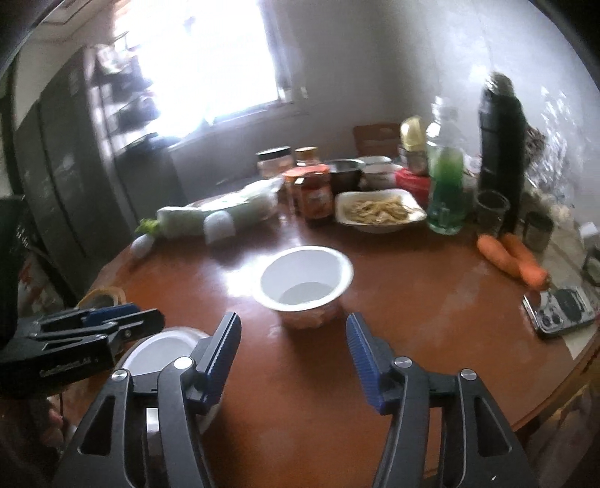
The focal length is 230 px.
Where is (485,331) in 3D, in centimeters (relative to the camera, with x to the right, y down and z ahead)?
(21.2, 8.3, 18.5)

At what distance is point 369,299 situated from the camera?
0.272 meters

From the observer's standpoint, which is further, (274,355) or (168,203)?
(168,203)

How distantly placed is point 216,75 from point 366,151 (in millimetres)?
1113

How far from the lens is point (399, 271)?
0.987ft

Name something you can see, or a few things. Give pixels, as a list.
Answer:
- phone (563,308)

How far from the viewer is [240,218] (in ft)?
1.550

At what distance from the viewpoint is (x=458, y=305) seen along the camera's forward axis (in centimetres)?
22.6

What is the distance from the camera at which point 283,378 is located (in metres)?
0.207

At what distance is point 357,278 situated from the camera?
0.308 metres

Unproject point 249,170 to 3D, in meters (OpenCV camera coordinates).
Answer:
(-0.289, -0.534, 1.342)

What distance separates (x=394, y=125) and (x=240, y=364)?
1374mm

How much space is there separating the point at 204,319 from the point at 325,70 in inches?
57.81

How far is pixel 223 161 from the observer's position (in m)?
1.355

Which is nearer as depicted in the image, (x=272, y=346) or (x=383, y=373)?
(x=383, y=373)

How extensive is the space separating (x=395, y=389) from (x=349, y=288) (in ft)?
0.762

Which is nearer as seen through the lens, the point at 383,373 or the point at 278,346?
the point at 383,373

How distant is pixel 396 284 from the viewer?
0.924ft
